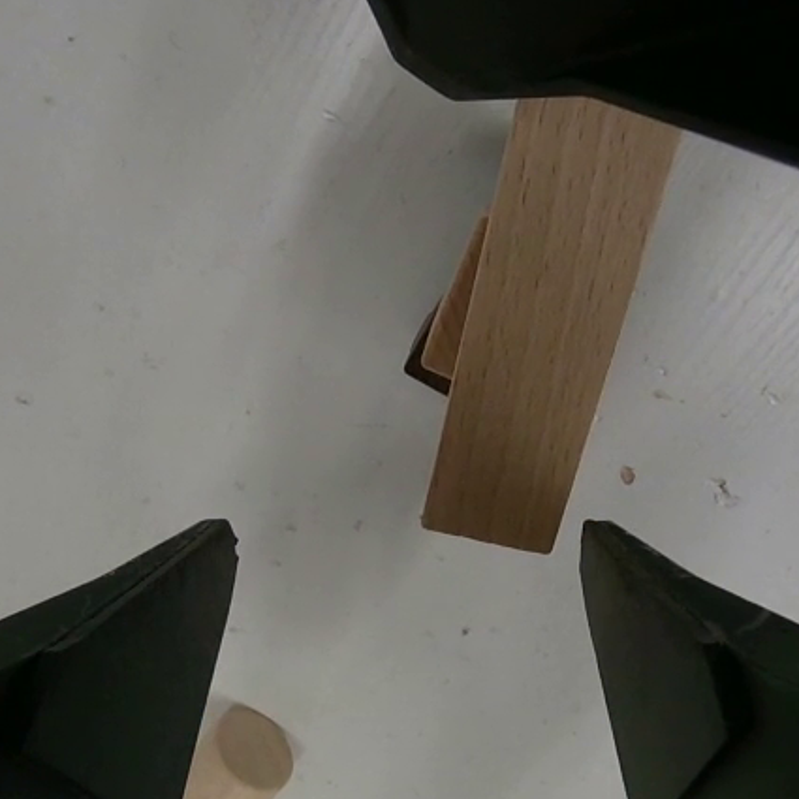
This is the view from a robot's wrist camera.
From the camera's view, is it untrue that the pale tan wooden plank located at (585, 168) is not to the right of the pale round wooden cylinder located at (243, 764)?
Yes

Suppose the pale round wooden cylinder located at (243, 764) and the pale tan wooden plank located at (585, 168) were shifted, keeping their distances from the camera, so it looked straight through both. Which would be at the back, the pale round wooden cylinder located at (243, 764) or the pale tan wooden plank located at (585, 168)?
The pale round wooden cylinder

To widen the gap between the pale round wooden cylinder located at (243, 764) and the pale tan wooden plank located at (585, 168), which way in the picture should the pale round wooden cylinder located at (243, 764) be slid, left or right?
Left

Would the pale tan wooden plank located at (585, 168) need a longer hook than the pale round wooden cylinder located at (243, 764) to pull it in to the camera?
No

